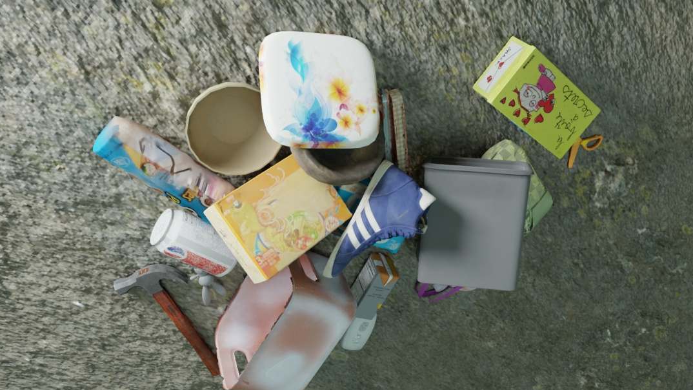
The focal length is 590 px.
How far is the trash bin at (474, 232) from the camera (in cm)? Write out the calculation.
Edges: (474, 158), (474, 288)
Actual span across the view ≈ 23.7 cm
Span in the image = 288 - 158 = 130 px
Depth = focal length * actual span / span in the image = 590 * 23.7 / 130 = 107.6 cm
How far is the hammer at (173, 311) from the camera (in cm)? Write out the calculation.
Edges: (113, 282), (220, 373)
Actual span across the view ≈ 27.0 cm
Span in the image = sqrt((220 - 113)^2 + (373 - 282)^2) = 140 px
Depth = focal length * actual span / span in the image = 590 * 27.0 / 140 = 113.8 cm
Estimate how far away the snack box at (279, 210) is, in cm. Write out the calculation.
Edges: (234, 256), (333, 186)
Actual span across the view ≈ 20.0 cm
Span in the image = sqrt((333 - 234)^2 + (256 - 186)^2) = 121 px
Depth = focal length * actual span / span in the image = 590 * 20.0 / 121 = 97.5 cm
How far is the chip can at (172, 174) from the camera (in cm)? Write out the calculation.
Edges: (102, 129), (217, 200)
Actual span across the view ≈ 21.5 cm
Span in the image = sqrt((217 - 102)^2 + (200 - 129)^2) = 135 px
Depth = focal length * actual span / span in the image = 590 * 21.5 / 135 = 94.0 cm
